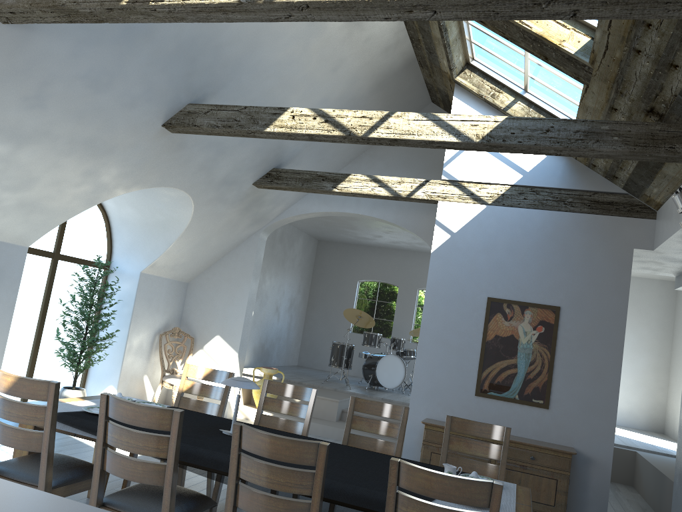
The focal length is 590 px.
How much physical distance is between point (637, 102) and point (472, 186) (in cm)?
235

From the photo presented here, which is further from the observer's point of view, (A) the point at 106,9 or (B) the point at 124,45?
(B) the point at 124,45

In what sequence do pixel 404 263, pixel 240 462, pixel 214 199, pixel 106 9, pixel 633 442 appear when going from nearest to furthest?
pixel 240 462
pixel 106 9
pixel 214 199
pixel 633 442
pixel 404 263

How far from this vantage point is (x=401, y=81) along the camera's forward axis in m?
7.28

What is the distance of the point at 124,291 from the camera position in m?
7.78

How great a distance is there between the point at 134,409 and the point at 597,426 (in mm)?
4707

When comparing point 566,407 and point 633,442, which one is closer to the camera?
point 566,407

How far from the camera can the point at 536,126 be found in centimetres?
452

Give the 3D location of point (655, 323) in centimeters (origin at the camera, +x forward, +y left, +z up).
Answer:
(1159, -616, -131)

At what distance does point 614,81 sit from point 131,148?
13.7 ft

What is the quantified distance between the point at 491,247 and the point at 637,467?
13.6 ft

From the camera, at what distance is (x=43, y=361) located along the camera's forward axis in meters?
7.04

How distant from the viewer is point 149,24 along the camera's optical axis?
4.48m

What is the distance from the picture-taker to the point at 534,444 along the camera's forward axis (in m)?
5.65

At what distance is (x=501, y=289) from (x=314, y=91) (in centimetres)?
294

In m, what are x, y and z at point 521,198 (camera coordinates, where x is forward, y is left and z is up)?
(6.41, -1.96, 0.62)

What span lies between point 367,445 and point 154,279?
4648 millimetres

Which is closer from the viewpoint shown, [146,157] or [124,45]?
[124,45]

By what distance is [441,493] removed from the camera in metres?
2.39

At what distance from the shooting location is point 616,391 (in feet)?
19.1

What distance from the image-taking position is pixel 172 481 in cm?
282

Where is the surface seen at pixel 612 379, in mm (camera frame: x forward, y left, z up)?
(5855, -2690, -1225)

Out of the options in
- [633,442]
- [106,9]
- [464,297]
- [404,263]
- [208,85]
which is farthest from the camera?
[404,263]
